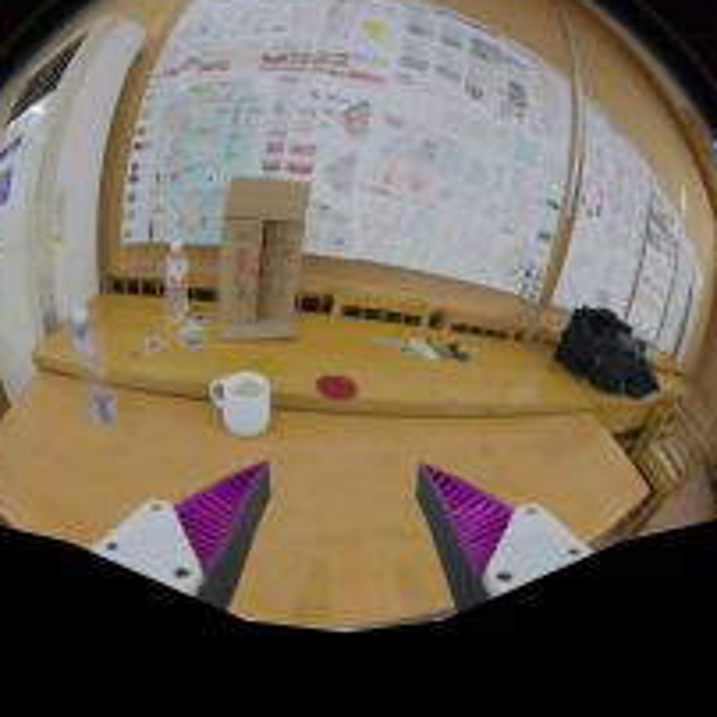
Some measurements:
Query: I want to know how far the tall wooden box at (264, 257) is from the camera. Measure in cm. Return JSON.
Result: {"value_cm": 79.4}
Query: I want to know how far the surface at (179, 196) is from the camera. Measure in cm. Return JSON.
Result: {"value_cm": 77.7}
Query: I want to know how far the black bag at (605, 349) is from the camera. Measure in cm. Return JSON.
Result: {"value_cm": 92.1}
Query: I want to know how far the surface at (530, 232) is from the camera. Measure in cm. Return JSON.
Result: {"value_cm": 102.4}
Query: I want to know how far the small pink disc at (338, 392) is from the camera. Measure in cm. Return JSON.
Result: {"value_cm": 66.6}
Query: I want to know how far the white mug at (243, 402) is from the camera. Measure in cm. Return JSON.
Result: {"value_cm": 50.6}
